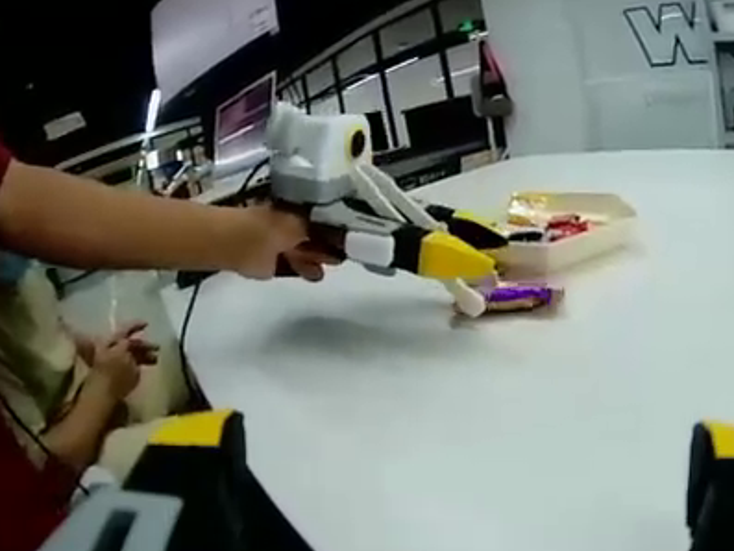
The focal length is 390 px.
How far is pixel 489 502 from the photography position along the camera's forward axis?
0.452ft

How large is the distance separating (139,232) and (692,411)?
403mm

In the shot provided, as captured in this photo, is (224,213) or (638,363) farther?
(224,213)

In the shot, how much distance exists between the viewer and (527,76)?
2287mm

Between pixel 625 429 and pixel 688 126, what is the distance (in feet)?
3.816

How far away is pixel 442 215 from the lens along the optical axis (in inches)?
11.97

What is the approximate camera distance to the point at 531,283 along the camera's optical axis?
1.055 ft

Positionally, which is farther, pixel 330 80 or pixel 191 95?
pixel 330 80

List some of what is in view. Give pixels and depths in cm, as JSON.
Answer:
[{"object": "purple candy packet", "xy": [518, 298], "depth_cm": 26.9}]

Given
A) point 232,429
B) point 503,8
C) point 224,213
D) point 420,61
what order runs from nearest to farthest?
point 232,429 < point 224,213 < point 503,8 < point 420,61

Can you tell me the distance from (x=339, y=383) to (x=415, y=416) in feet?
0.226

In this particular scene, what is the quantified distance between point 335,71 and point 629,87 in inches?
168.88

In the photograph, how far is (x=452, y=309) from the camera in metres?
0.316

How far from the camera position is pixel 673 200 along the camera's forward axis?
0.419 m

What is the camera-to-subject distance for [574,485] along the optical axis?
0.420 ft

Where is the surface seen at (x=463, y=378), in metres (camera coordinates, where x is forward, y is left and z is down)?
(0.226, -0.056, 0.063)

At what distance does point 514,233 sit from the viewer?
0.358 meters

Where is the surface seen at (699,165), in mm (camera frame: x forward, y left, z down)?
(580, -702, -232)
